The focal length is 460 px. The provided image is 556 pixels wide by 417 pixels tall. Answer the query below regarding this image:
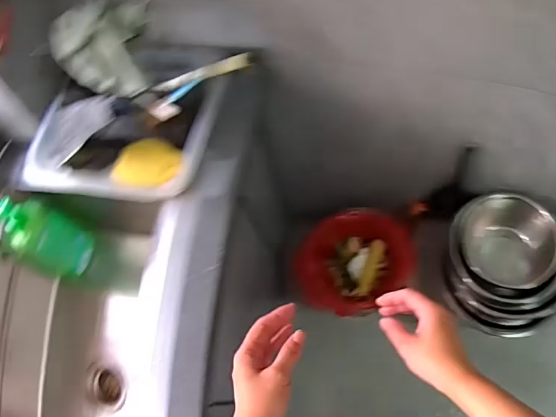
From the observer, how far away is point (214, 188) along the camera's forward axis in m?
0.696

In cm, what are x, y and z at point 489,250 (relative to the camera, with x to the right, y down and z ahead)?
(51.7, 10.1, 104.0)

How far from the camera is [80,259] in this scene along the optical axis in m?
0.926

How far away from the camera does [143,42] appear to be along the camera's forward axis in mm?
595

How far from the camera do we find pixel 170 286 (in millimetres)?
655

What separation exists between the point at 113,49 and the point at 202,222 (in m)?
0.283

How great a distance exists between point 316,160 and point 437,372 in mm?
733

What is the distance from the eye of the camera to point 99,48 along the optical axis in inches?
22.61

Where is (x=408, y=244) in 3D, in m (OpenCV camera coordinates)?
(0.337, 0.092, 1.154)

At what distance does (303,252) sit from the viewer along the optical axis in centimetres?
122.0

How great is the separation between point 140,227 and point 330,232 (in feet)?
1.599

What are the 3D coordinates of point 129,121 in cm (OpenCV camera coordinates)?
(-25.5, -14.3, 73.2)

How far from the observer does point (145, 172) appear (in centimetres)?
69.6

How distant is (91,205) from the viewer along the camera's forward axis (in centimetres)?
96.0

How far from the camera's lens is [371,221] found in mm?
1171
